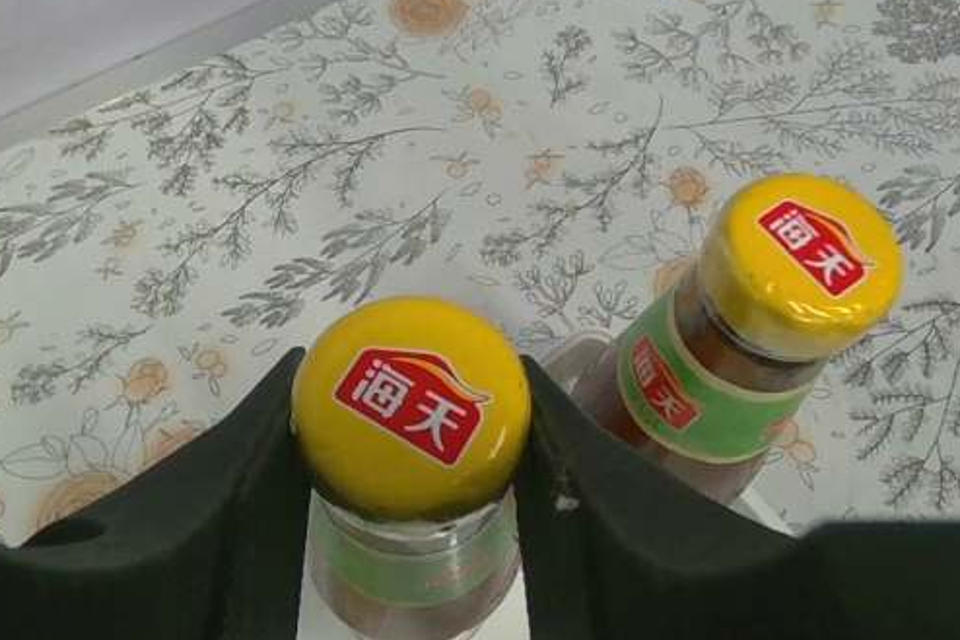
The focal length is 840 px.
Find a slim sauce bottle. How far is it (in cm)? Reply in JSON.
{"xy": [411, 386], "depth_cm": 11.2}
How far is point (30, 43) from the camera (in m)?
0.389
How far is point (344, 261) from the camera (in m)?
0.362
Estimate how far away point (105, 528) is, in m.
0.074
